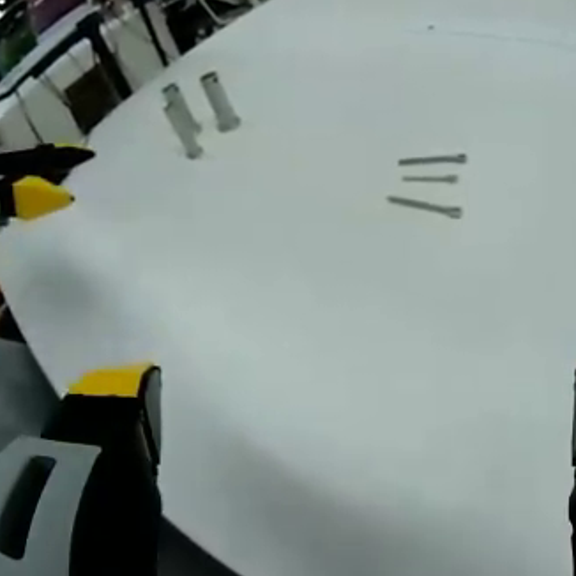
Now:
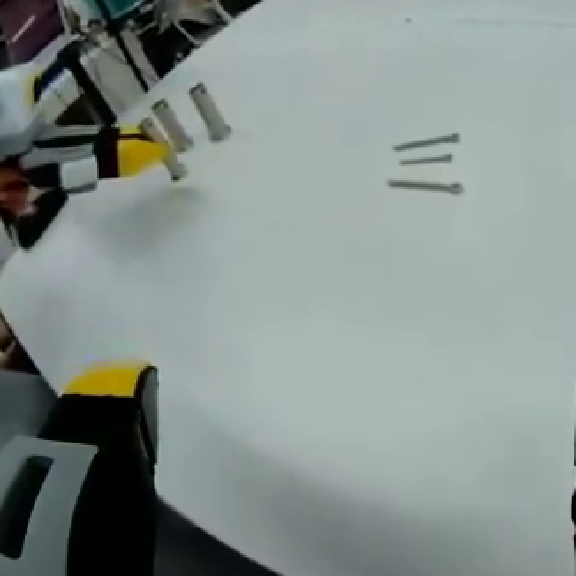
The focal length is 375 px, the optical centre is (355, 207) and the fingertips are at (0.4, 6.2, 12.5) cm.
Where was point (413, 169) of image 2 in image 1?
[415, 186]
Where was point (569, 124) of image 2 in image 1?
out of view
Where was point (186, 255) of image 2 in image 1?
[185, 244]
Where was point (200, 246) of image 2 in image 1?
[199, 237]
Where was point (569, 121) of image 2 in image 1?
out of view
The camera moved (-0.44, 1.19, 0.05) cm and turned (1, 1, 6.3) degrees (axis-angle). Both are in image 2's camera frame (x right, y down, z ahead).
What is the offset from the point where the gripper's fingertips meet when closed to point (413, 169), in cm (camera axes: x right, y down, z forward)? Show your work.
In image 1: (415, 186)
Lens distortion: too large to triangulate
Estimated depth ≈ 27.5 cm
Right of the camera = (x − centre x) × depth ÷ focal length = (413 − 355) × 27.5 ÷ 375 = 4.3 cm
Down from the camera = (y − centre y) × depth ÷ focal length = (169 − 207) × 27.5 ÷ 375 = -2.8 cm
From the fingertips = (right, down, depth) − fingertips = (4.3, -2.8, 27.5) − (0.4, 6.2, 12.5) = (3.9, -9.0, 15.0) cm
Between the fingers? no
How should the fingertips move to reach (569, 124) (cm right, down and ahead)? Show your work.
In image 1: out of view, so can't triangulate
Estimated depth ≈ 26.4 cm
Right of the camera ≈ 17.4 cm
Down from the camera ≈ -6.7 cm
From the fingertips = (right, down, depth) − fingertips = (17.4, -6.7, 26.4) − (0.4, 6.2, 12.5) = (17.0, -12.9, 13.9) cm
Between the fingers? no
